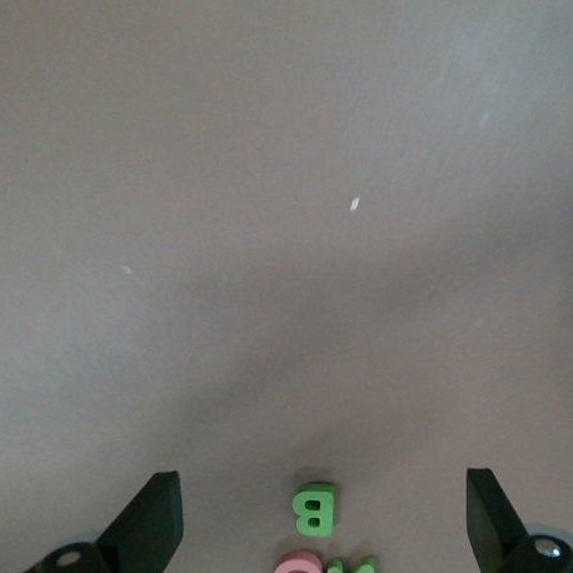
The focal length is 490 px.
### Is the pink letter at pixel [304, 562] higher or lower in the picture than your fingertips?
Lower.

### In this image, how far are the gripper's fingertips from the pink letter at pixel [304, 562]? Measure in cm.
17.5

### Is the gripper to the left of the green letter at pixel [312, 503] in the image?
No.

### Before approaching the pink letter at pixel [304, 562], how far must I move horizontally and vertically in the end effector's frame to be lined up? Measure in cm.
left: 2.0 / down: 11.9

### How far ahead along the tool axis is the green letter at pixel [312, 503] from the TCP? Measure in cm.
12.9

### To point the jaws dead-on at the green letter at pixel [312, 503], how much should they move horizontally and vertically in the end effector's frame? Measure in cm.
left: 1.5 / down: 8.1

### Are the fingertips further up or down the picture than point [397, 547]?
Up.

